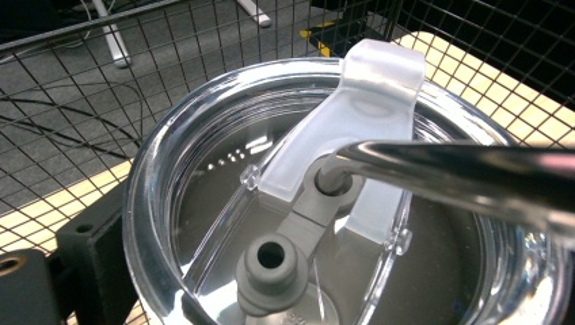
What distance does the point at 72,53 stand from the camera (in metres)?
1.52

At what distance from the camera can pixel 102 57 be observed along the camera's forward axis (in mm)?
1493

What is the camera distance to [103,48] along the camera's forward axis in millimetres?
1543

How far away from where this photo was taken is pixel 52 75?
4.615 feet

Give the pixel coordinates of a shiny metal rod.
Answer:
(460, 168)

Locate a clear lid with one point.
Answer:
(224, 168)

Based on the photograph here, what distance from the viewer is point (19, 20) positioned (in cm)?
137.8

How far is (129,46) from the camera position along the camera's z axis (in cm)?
156.0
